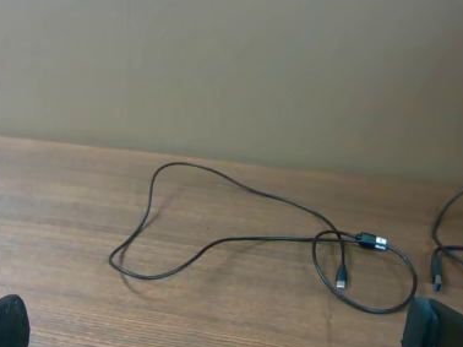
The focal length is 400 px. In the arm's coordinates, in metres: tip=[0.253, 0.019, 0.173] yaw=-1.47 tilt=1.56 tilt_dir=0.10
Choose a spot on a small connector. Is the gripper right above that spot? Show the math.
Small connector: pixel (342, 275)
Where the gripper would land: below the picture
Error right in the picture ≈ 0.132 m
Error up in the picture ≈ 0.245 m
Picture right, in the arm's axes = (cos(yaw), sin(yaw)) = (cos(-1.47), sin(-1.47)) = (0.101, -0.995)
Picture up, in the arm's axes = (-sin(yaw), cos(yaw)) = (0.995, 0.101)
Move = error right × picture right + error up × picture up = 0.132 × (0.101, -0.995) + 0.245 × (0.995, 0.101) = (0.257, -0.107) m
Goal = tip + move = (0.253, 0.019) + (0.257, -0.107) = (0.510, -0.088) m
Distance to move = √(0.257² + (-0.107)²) = 0.278 m
Lined up (within 0.02 m)? 0.278 ≥ 0.02, so no
